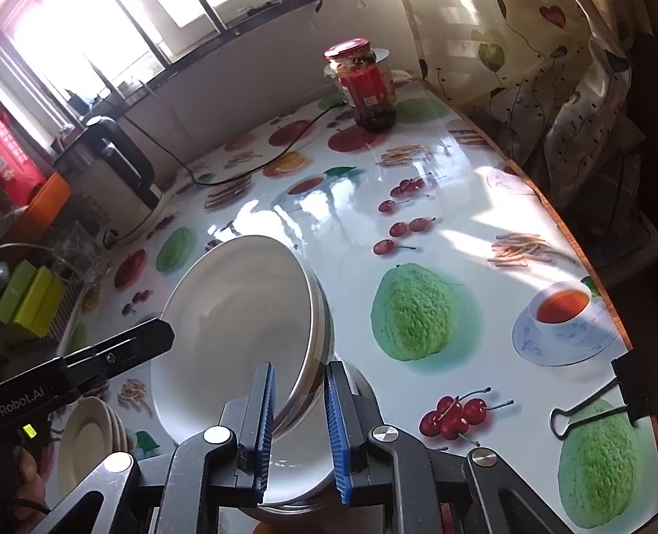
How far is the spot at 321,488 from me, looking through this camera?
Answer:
~14.4 cm
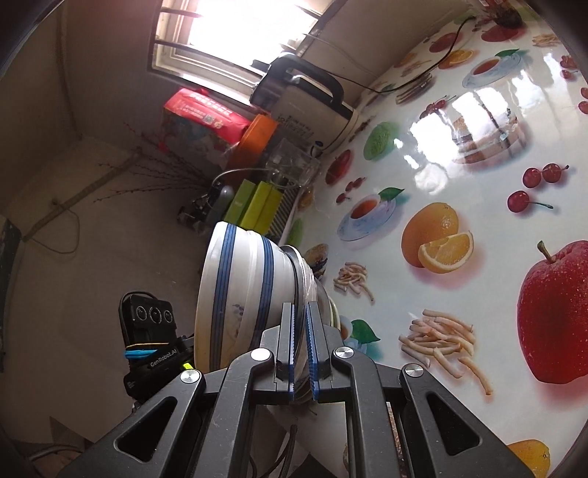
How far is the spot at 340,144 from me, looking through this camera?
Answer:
~47.9 cm
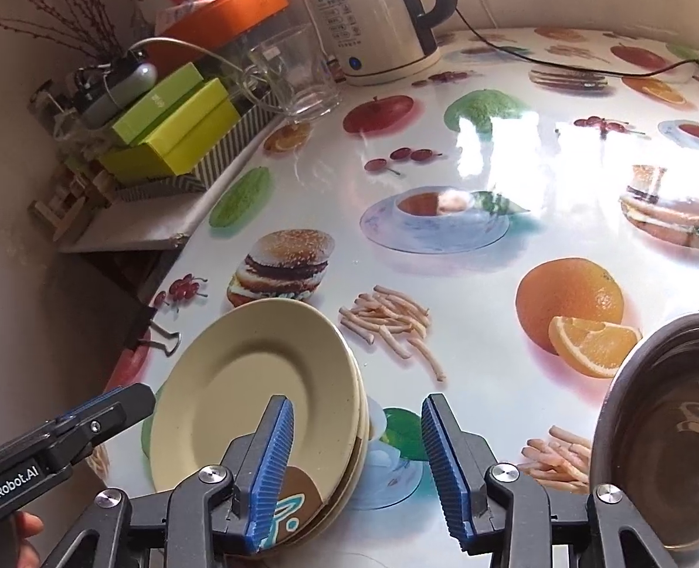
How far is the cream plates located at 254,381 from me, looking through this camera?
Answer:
~19.9 cm
